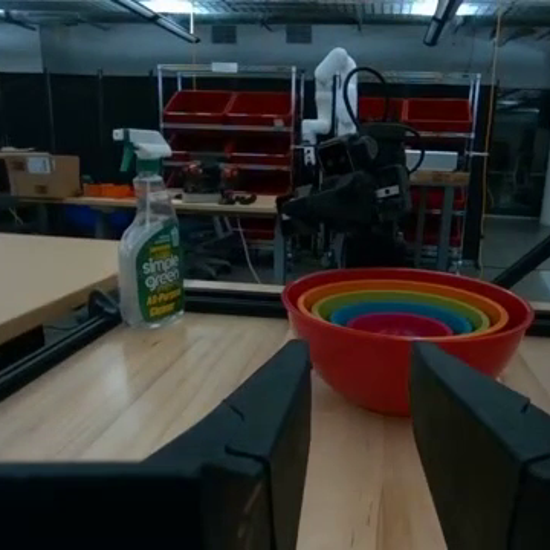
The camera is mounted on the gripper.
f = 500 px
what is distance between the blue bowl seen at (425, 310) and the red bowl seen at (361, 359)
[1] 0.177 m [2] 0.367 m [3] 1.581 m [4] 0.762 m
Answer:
[1]
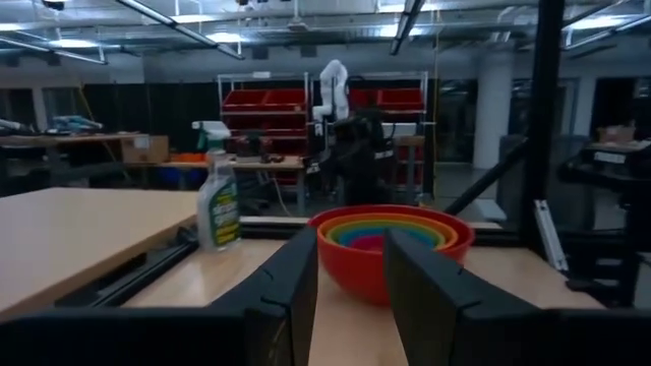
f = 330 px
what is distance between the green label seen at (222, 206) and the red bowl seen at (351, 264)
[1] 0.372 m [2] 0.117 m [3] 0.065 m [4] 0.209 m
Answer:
[1]
